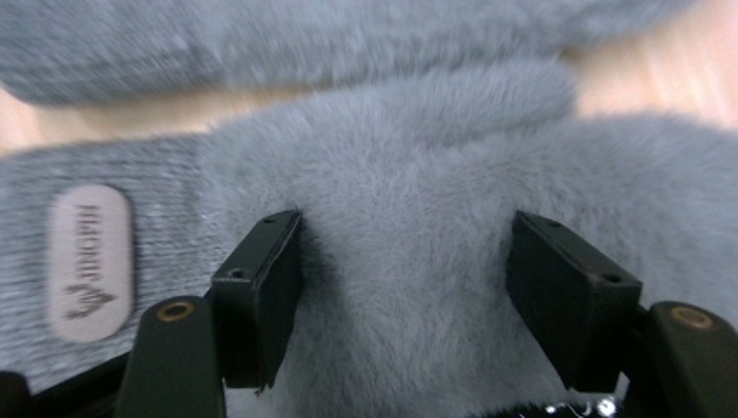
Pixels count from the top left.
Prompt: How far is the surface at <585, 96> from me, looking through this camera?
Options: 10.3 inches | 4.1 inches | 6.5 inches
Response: 4.1 inches

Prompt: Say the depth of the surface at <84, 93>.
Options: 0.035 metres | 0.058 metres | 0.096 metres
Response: 0.096 metres

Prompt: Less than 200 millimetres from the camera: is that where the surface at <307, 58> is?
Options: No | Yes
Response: Yes

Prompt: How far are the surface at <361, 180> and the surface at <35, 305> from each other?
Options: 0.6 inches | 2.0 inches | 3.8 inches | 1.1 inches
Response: 3.8 inches

